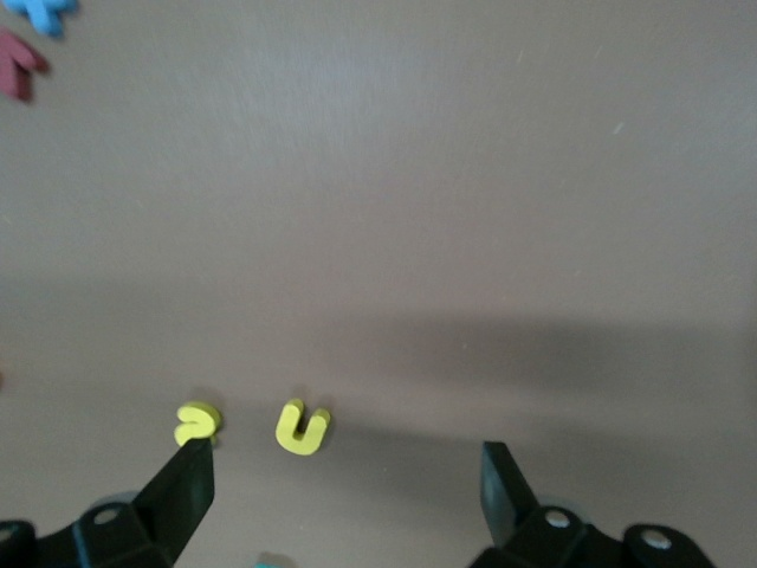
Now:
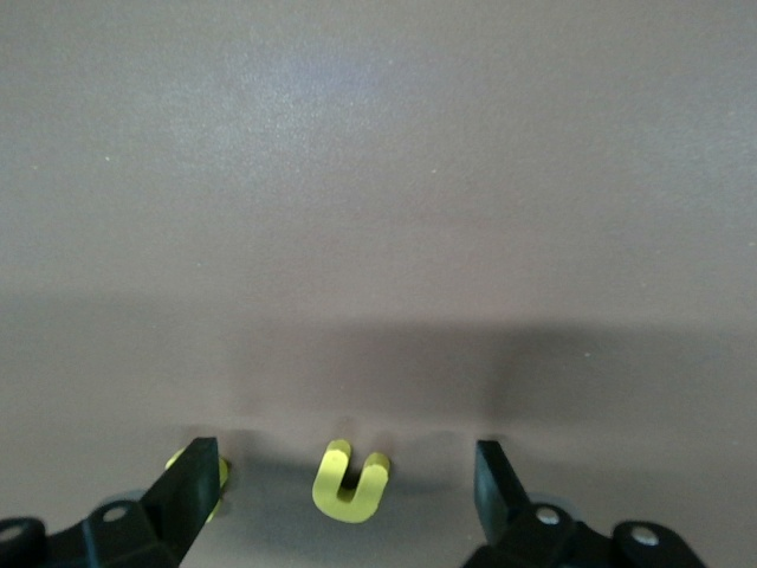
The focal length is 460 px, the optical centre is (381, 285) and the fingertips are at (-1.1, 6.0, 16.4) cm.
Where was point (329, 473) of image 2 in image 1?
[288, 421]
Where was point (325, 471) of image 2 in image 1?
[285, 419]
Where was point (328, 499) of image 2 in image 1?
[286, 438]
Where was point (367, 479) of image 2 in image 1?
[312, 425]
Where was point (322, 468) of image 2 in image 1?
[283, 417]
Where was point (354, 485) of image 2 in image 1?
[305, 429]
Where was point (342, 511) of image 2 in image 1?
[296, 447]
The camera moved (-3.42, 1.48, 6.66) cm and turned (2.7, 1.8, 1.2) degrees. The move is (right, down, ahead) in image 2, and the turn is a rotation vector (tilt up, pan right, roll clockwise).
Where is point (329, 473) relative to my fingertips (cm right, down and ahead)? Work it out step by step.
Same point in image 1: (288, 421)
Lens distortion: small
With the camera's turn undone = (288, 421) rotated by (-2.7, -1.8, -1.2) degrees = (274, 448)
Parallax in x = 274 − 329 = -55 px
Pixels from centre = 274 − 381 = -107 px
Depth = (focal length × move right − pixels from centre × move ahead) ÷ parallax = (460 × (-3.42) − (-107) × 6.66) ÷ (-55) = (-1573.2 − (-712.62)) ÷ (-55) = -860.58 ÷ (-55) = 15.6 cm
Right of the camera = (x − centre x) × depth ÷ focal length = (329 − 381) × 15.6 ÷ 460 = -1.8 cm
Down from the camera = (y − centre y) × depth ÷ focal length = (473 − 285) × 15.6 ÷ 460 = 6.4 cm
Offset = (right, down, depth) − fingertips = (-1.8, 6.4, 15.6) − (-1.1, 6.0, 16.4) = (-0.7, 0.4, -0.8) cm
Would the fingertips close on that exact spot? yes
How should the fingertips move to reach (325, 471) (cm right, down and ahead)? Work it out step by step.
Same point in image 1: (285, 419)
Lens distortion: small
With the camera's turn undone = (285, 419) rotated by (-2.7, -1.8, -1.2) degrees = (271, 446)
Parallax in x = 271 − 325 = -54 px
Pixels from centre = 271 − 381 = -110 px
Depth = (focal length × move right − pixels from centre × move ahead) ÷ parallax = (460 × (-3.42) − (-110) × 6.66) ÷ (-54) = (-1573.2 − (-732.6)) ÷ (-54) = -840.6 ÷ (-54) = 15.6 cm
Right of the camera = (x − centre x) × depth ÷ focal length = (325 − 381) × 15.6 ÷ 460 = -1.9 cm
Down from the camera = (y − centre y) × depth ÷ focal length = (471 − 285) × 15.6 ÷ 460 = 6.3 cm
Offset = (right, down, depth) − fingertips = (-1.9, 6.3, 15.6) − (-1.1, 6.0, 16.4) = (-0.8, 0.3, -0.8) cm
Would the fingertips close on that exact spot? yes
